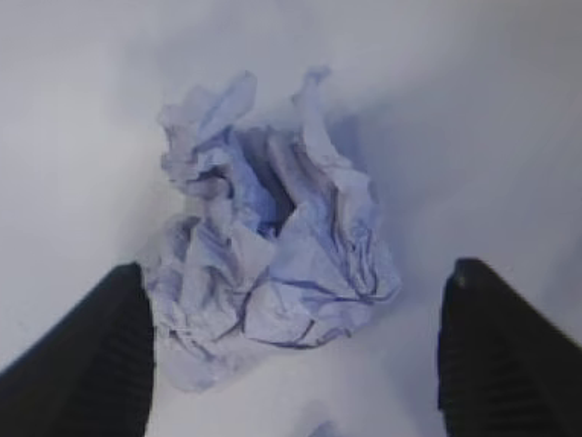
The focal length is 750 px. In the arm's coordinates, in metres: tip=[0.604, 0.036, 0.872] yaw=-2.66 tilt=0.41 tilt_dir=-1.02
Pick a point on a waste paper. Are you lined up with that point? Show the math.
Waste paper: pixel (265, 232)
Where the gripper would land: (292, 239)
Gap right in the picture ≈ -0.006 m
Gap up in the picture ≈ 0.002 m
Picture right, in the arm's axes = (cos(yaw), sin(yaw)) = (cos(-2.66), sin(-2.66)) = (-0.886, -0.463)
Picture up, in the arm's axes = (-sin(yaw), cos(yaw)) = (0.463, -0.886)
Move = gap right × picture right + gap up × picture up = -0.006 × (-0.886, -0.463) + 0.002 × (0.463, -0.886) = (0.006, 0.001) m
New position = tip + move = (0.604, 0.036) + (0.006, 0.001) = (0.610, 0.037) m
Length of the move = √(0.006² + 0.001²) = 0.006 m
Lined up (within 0.02 m)? 0.006 < 0.02, so yes
